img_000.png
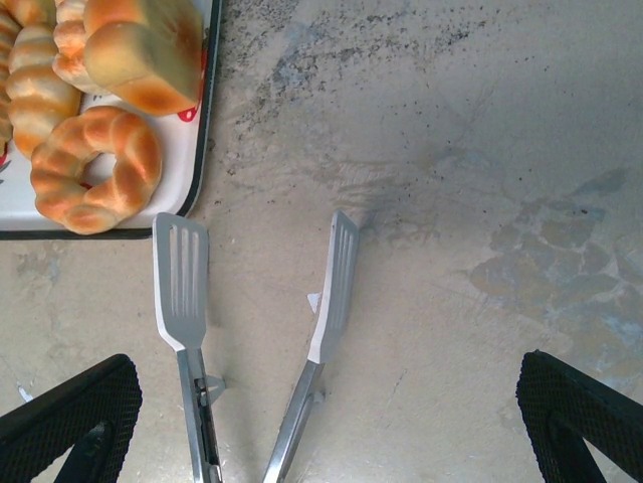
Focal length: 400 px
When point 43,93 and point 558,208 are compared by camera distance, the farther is point 43,93.
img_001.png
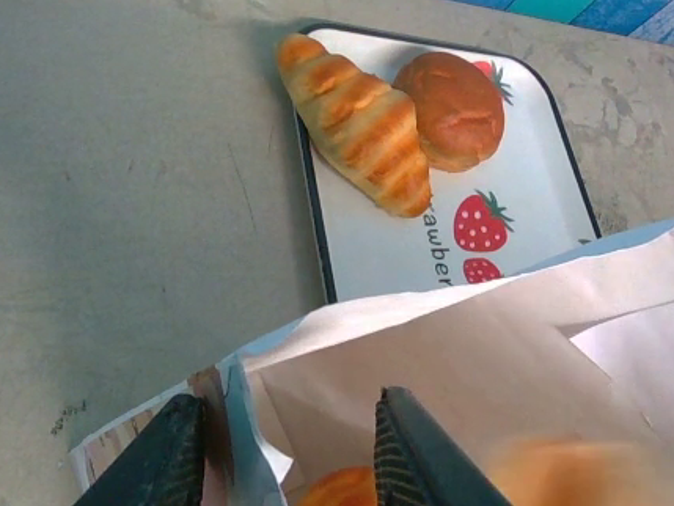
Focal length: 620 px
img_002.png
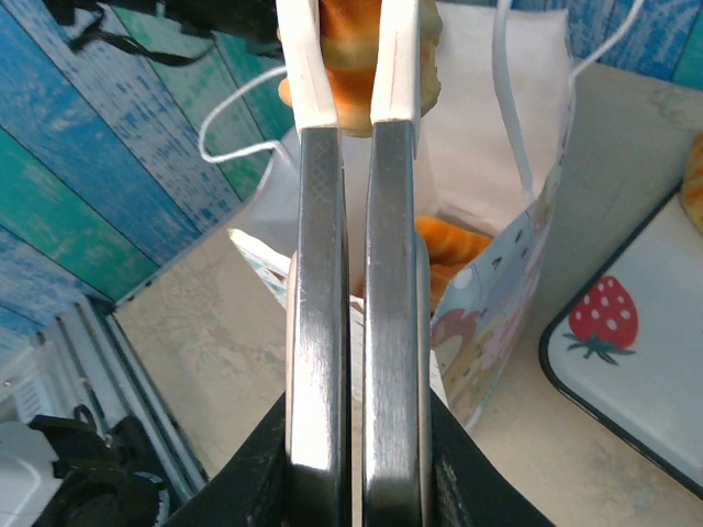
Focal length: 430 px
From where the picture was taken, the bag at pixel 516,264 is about 20 cm away.
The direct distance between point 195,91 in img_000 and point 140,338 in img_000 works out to 20 cm.
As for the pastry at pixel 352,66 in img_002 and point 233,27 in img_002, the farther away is point 233,27 in img_002.
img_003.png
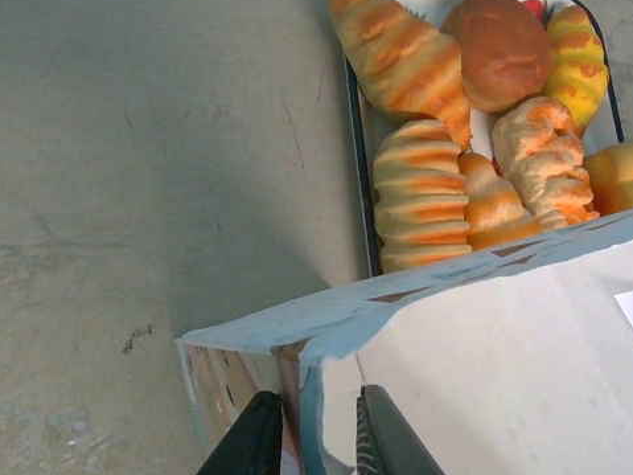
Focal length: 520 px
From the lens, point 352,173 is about 38 cm away.
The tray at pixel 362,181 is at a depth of 36 cm.
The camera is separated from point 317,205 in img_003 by 36 cm.
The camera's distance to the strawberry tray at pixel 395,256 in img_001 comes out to 44 cm.
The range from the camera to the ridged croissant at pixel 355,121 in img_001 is 40 cm.
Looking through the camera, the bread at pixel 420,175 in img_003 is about 33 cm away.
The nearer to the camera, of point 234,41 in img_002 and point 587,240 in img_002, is point 587,240 in img_002.
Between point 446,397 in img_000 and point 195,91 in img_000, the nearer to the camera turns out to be point 446,397 in img_000.
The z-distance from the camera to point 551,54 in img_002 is 25 cm.
